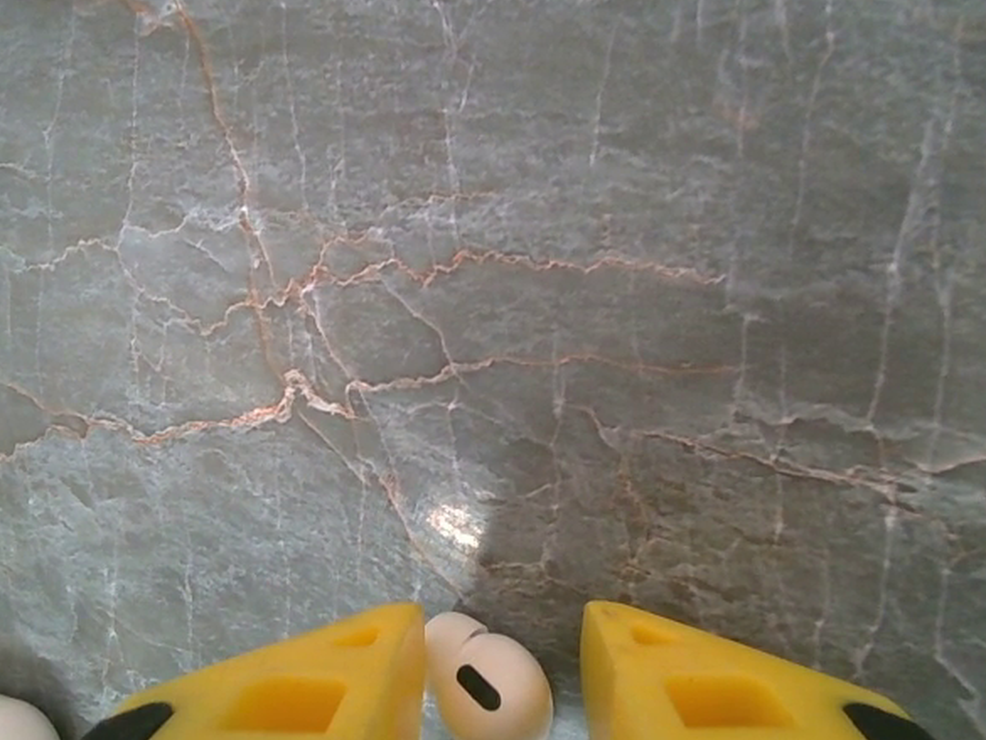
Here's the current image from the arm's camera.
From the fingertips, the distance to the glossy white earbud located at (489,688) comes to 8 mm.
